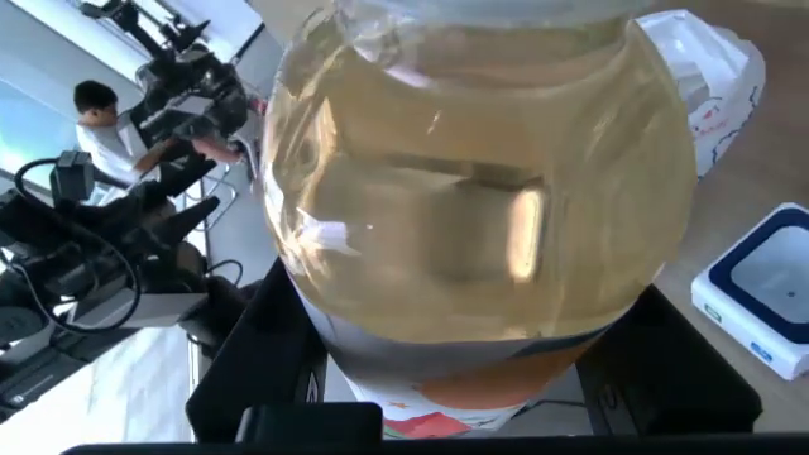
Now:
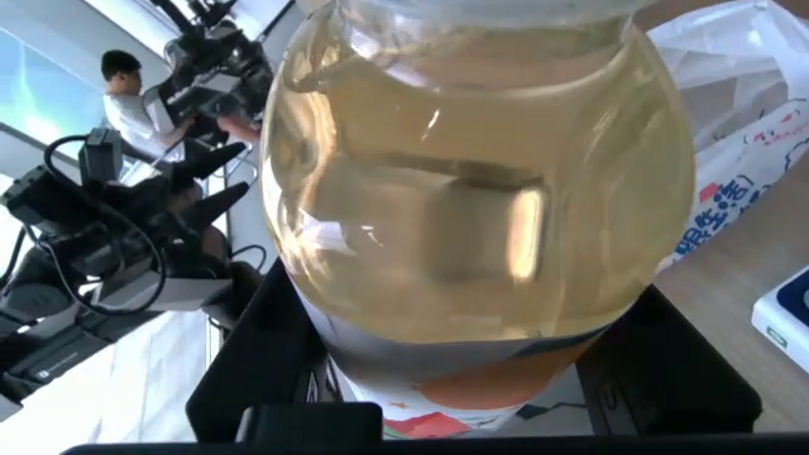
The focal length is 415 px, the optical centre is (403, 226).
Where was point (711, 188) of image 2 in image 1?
hidden
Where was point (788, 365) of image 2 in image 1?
[726, 340]
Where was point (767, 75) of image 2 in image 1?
[694, 79]
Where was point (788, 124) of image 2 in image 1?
[710, 120]
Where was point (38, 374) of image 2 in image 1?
[13, 399]
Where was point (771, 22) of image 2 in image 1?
[690, 31]
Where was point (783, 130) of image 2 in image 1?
[706, 126]
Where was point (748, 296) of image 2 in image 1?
[688, 277]
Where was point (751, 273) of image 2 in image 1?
[693, 258]
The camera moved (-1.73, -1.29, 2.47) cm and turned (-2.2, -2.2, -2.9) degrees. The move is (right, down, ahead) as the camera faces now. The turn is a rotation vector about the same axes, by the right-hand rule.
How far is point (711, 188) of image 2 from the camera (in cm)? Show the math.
In image 1: hidden, so can't triangulate
Estimated depth: about 36.1 cm
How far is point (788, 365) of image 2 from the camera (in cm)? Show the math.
In image 1: (726, 340)
Lens distortion: small
Without the rotation = (726, 340) rotated by (2.2, 2.2, 2.9) degrees = (743, 343)
Shift in x = 743 - 788 = -45 px
Pixels from centre = 743 - 403 = 340 px
Depth = (focal length * move right - pixels from centre * move ahead) / shift = (415 * (-1.73) - 340 * 2.47) / (-45) = (-717.95 - 839.8) / (-45) = -1557.75 / (-45) = 34.6 cm
